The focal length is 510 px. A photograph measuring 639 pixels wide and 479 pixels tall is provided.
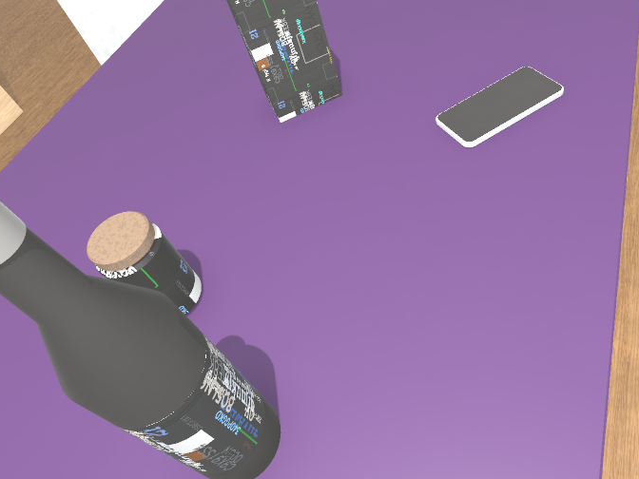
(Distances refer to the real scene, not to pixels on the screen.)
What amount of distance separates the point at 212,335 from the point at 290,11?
379 mm

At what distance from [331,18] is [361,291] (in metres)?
0.533

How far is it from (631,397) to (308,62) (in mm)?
1051

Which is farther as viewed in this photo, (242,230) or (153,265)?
(242,230)

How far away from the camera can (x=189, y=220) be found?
0.633 metres

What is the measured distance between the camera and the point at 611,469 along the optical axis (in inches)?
41.92

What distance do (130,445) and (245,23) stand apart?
18.12 inches

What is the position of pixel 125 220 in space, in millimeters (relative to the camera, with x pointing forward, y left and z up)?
(488, 181, 18)

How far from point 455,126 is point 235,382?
398mm

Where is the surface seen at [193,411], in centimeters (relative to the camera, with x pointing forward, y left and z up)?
(32.3, 7.8, -10.8)

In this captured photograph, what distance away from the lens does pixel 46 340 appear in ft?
0.875

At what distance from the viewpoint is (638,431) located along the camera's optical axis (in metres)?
1.093

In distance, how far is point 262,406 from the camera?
413 mm

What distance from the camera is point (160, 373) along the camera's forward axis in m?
0.287

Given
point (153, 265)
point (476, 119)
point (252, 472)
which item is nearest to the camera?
point (252, 472)

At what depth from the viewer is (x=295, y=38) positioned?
626 millimetres

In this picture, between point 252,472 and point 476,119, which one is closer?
point 252,472

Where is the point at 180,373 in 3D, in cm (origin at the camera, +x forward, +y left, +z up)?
(30.1, 8.1, -7.8)

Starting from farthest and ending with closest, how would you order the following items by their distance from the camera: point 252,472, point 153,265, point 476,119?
point 476,119, point 153,265, point 252,472

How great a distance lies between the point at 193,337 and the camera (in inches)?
12.49

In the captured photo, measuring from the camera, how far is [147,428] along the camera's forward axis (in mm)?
311

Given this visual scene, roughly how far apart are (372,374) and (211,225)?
0.910 ft
